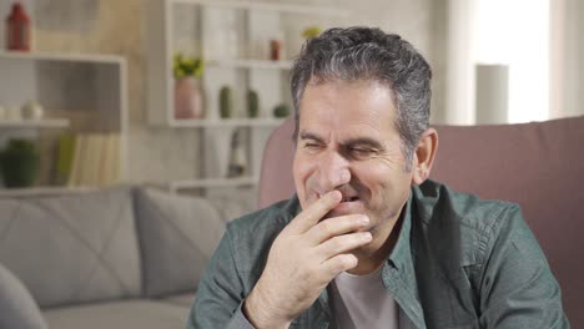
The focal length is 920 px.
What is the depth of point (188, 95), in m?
5.12
